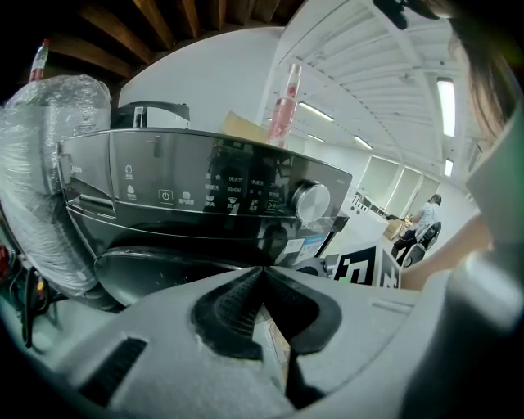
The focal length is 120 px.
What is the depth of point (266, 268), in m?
0.10
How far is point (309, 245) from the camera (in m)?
0.25
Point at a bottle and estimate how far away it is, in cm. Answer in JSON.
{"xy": [286, 102], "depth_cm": 21.9}
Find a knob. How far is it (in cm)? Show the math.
Position in the image: (312, 196)
Edge pixels: (299, 218), (321, 184)
Span in the image = sqrt((321 - 299)^2 + (218 - 184)^2) = 40 px
Actual span ≈ 5.9 cm
Distance = focal length * actual span / span in the image = 120 * 5.9 / 40 = 17.7 cm
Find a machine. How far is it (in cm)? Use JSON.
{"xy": [166, 207], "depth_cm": 13.3}
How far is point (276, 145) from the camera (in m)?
0.26
